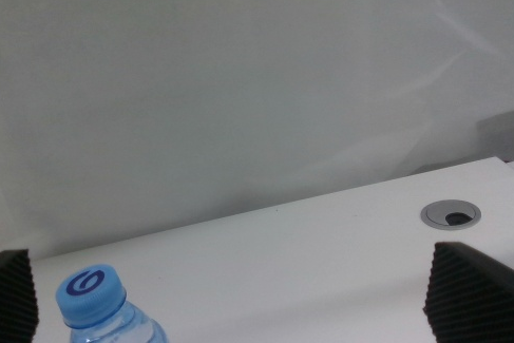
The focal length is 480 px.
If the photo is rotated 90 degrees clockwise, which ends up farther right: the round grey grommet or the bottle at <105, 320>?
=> the round grey grommet
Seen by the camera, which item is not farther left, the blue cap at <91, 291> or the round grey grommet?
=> the round grey grommet
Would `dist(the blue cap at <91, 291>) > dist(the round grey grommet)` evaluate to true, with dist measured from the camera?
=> no
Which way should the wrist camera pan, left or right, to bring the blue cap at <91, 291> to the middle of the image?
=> left
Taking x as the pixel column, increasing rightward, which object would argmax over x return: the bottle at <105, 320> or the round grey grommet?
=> the round grey grommet
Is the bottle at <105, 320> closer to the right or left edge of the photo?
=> left
